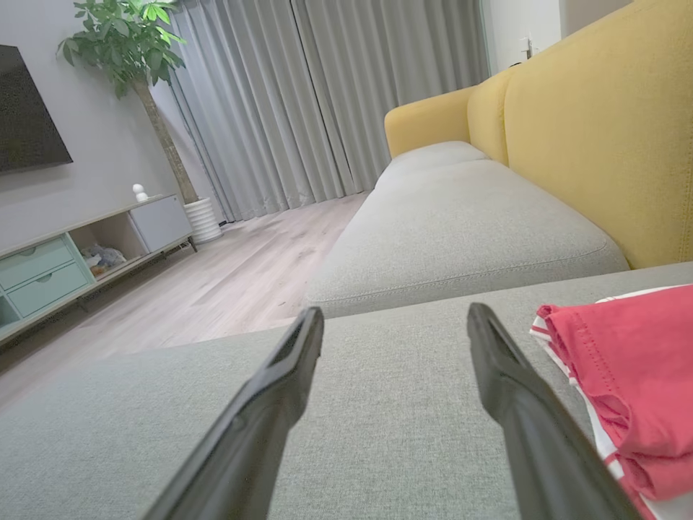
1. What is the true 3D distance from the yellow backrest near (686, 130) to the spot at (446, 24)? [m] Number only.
3.312
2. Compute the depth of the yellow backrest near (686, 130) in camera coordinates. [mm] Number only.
391
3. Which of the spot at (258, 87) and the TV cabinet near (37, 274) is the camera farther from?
spot at (258, 87)
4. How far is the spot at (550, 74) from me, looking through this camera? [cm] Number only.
82.4
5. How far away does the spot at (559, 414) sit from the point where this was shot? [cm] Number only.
6.4
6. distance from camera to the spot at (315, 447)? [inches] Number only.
9.4
